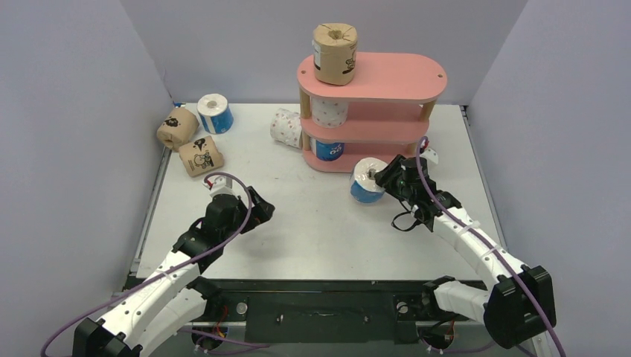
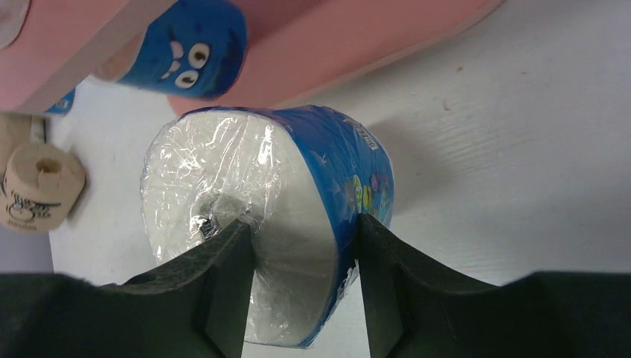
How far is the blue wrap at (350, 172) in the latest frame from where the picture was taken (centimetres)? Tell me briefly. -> The blue wrap at (350, 172) in the latest frame sits about 14.0 centimeters away.
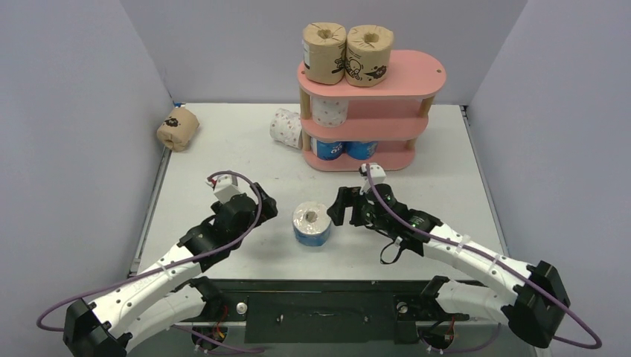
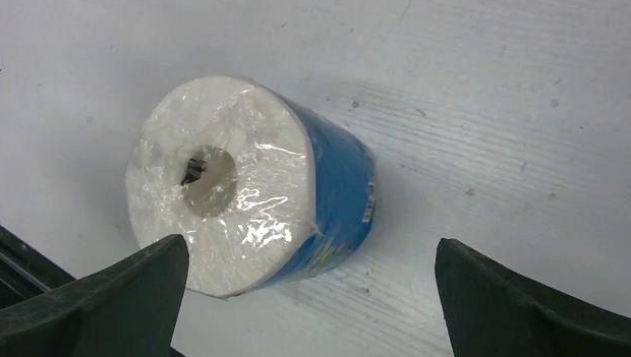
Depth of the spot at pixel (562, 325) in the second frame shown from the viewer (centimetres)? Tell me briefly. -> Roughly 3.1 centimeters from the viewpoint.
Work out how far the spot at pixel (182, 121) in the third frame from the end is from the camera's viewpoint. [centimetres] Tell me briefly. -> Close to 14.8 centimeters.
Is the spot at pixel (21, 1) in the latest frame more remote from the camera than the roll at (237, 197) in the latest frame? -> Yes
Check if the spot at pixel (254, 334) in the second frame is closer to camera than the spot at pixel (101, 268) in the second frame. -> Yes
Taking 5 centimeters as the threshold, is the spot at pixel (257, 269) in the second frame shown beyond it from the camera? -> Yes
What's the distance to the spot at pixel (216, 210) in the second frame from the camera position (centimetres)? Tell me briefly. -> Somewhere near 14.3 centimeters.
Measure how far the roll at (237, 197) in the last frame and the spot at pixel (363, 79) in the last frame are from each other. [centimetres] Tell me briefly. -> roughly 13.7 centimeters
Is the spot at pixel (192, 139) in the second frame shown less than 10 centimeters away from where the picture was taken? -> No
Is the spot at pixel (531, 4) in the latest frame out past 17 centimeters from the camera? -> Yes
